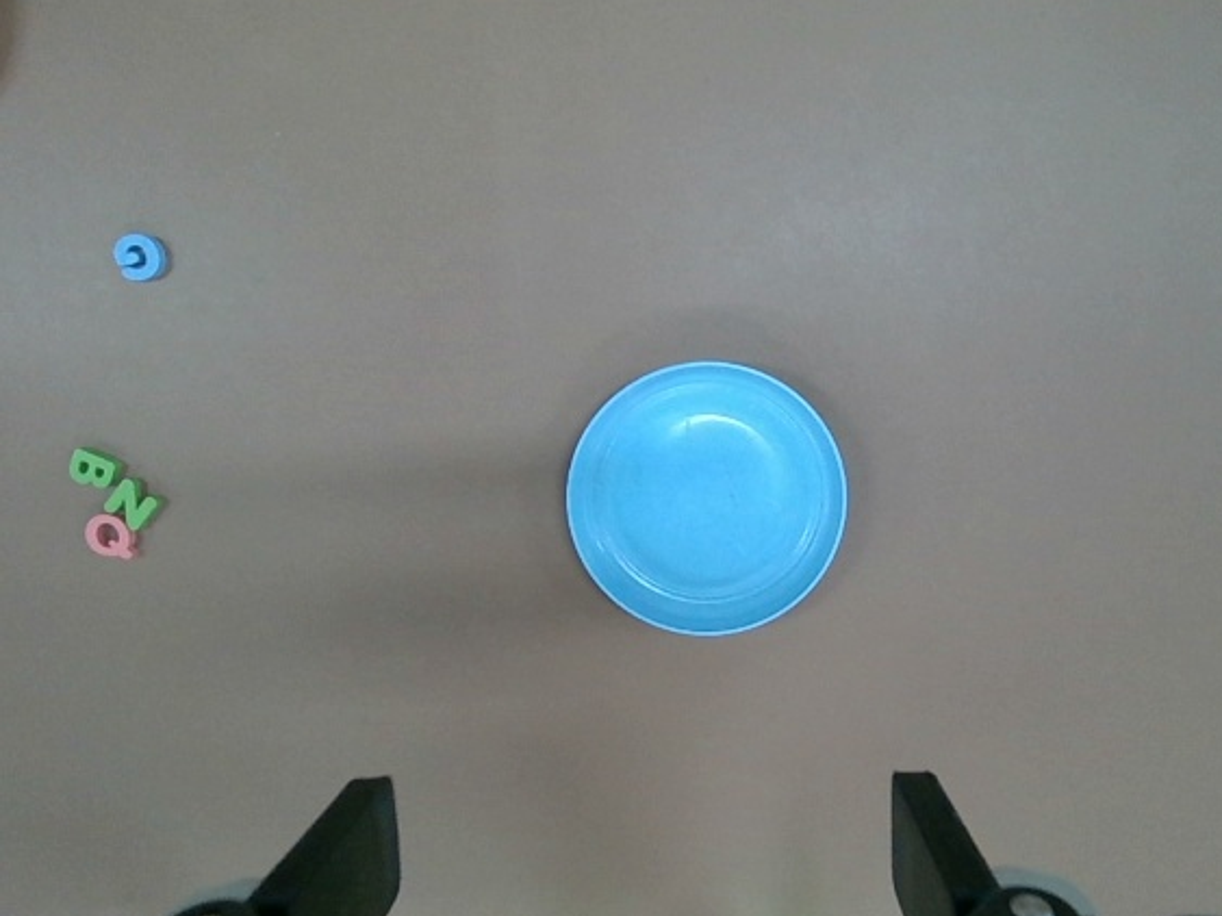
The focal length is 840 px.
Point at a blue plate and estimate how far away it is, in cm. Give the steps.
Location: (706, 474)
Edges: (567, 499), (845, 499)
Apparent size = 845 − 567 = 278 px
Real size ≈ 19.7 cm
Distance from the camera = focal length × real size ÷ apparent size = 840 × 19.7 ÷ 278 = 59.5 cm
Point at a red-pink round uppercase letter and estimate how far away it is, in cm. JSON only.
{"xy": [109, 535], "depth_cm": 62.7}
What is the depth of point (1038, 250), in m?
0.583
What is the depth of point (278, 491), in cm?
62.2
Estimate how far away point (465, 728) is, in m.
0.657
